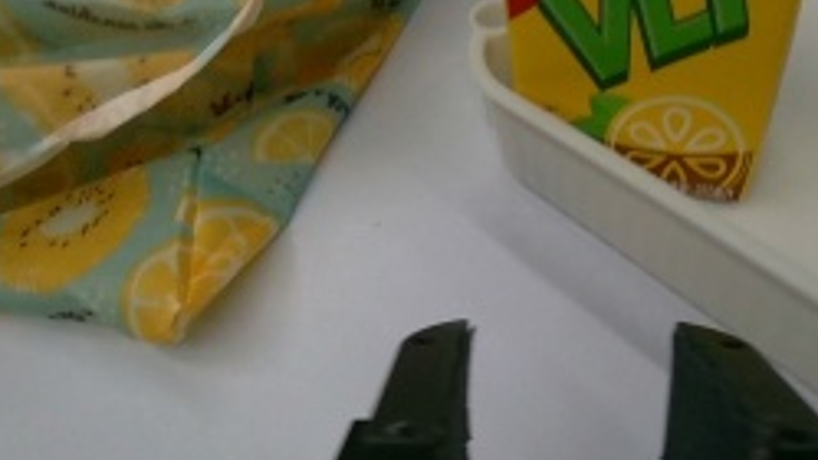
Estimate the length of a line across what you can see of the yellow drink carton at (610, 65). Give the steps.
True size ≈ 6.3 cm
Endpoints: (514, 65), (783, 65)
Size in pixels = 783 - 514 = 269 px
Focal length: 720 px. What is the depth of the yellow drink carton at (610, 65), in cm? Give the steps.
Depth = focal length * true size / size in pixels = 720 * 6.3 / 269 = 16.9 cm
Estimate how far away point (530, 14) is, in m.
0.165
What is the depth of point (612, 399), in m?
0.177
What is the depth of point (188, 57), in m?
0.187
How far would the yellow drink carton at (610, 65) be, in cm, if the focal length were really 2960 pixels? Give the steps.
Depth = focal length * true size / size in pixels = 2960 * 6.3 / 269 = 69.3 cm
